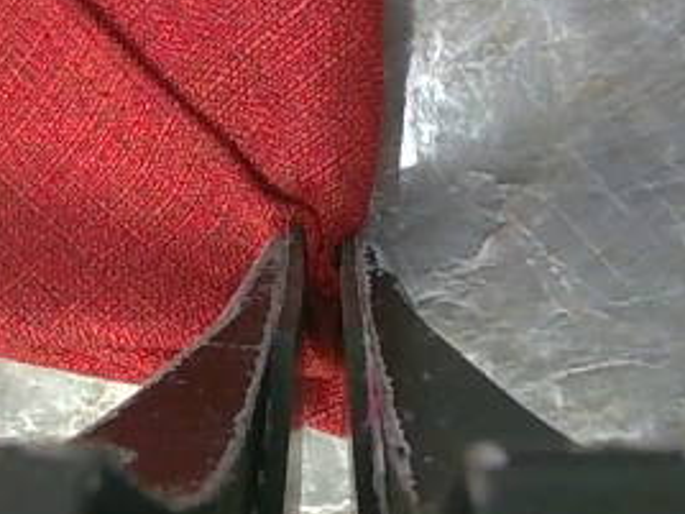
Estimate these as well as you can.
**Work out how far the point at (515,103) is from the point at (195,200). (Unit: mm) Number only.**
51

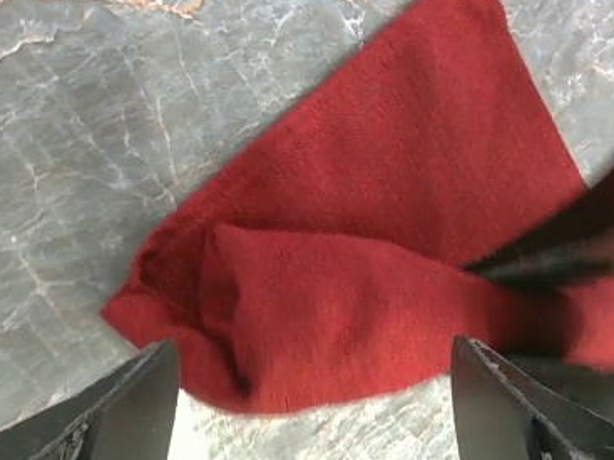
**Work out how far the point at (475,166) is from the point at (211,173). (Unit: mm) Number only.**
119

